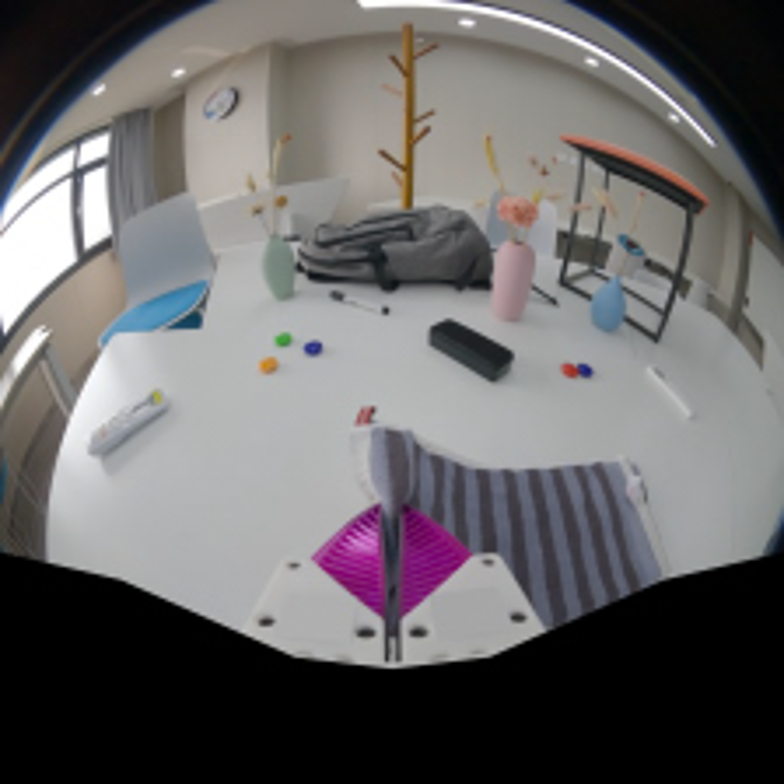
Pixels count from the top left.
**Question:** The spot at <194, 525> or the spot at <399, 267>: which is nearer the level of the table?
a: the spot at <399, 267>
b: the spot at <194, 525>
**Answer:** b

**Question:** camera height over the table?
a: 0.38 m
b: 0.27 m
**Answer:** b

